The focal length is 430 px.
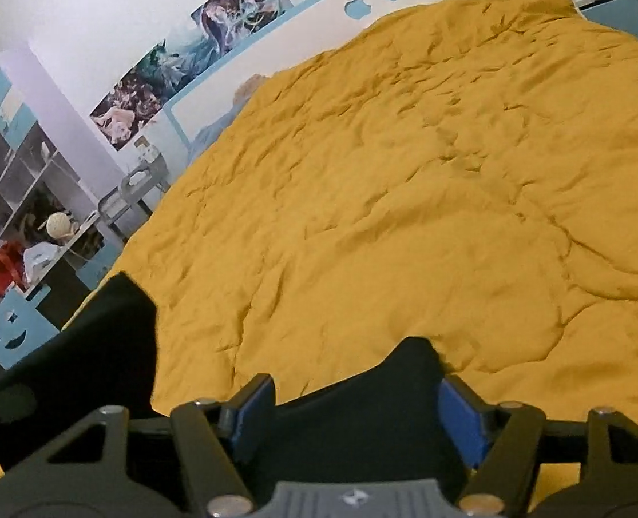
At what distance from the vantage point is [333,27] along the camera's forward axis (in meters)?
1.617

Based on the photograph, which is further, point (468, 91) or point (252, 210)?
point (252, 210)

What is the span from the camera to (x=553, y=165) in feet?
1.179

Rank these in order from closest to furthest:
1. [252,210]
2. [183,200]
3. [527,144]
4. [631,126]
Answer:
[631,126]
[527,144]
[252,210]
[183,200]

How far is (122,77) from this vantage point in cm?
194.6

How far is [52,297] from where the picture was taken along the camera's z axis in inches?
85.29

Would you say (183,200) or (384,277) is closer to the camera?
(384,277)

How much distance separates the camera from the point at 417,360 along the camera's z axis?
0.255 meters

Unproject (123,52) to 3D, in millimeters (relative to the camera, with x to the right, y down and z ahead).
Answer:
(-1018, -1062, 1870)

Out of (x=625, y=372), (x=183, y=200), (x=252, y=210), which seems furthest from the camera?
(x=183, y=200)

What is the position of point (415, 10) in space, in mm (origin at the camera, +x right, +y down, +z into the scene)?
(304, -848, 1258)

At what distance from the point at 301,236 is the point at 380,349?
31.2 cm

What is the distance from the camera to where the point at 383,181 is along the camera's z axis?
1.886 feet

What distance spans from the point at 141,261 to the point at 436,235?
0.908m

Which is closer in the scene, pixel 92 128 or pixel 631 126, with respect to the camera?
pixel 631 126

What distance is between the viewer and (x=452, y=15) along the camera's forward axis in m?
1.071

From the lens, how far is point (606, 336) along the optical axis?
199mm

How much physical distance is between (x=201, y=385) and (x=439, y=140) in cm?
43.9

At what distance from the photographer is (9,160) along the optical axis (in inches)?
81.00

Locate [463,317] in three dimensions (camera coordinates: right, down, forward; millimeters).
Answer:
(100, 41, 287)

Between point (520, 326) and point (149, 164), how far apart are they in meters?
2.073

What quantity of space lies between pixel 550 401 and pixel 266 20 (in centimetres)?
191.1

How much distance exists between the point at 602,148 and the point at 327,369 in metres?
0.322
